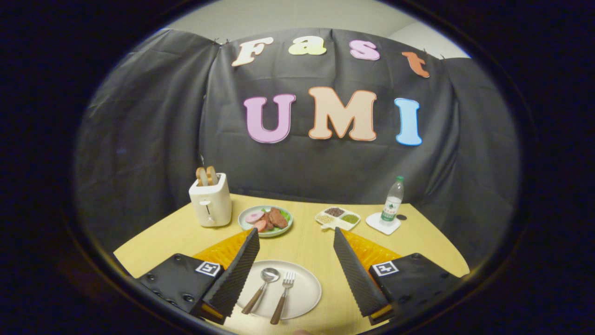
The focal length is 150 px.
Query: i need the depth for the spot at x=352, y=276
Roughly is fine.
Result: Relative to the camera, the spot at x=352, y=276 sits at a depth of 8 cm.
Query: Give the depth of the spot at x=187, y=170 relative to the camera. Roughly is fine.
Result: The distance between the lens and the spot at x=187, y=170 is 81 cm.
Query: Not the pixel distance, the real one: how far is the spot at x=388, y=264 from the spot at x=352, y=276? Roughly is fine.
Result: Taking depth into account, the spot at x=388, y=264 and the spot at x=352, y=276 are 3 cm apart.
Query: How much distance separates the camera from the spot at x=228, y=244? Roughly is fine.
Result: The scene depth at the spot at x=228, y=244 is 10 cm.
